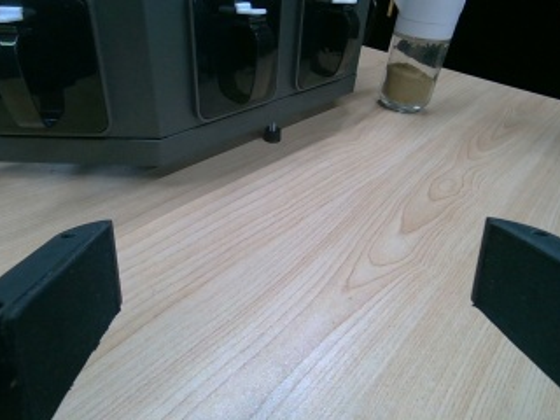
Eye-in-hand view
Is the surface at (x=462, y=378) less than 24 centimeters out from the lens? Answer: yep
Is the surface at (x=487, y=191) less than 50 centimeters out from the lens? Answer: yep
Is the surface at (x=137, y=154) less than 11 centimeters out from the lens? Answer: nope
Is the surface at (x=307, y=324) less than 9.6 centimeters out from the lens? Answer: nope
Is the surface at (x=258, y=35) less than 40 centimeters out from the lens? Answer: yep
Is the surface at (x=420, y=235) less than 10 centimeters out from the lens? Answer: nope
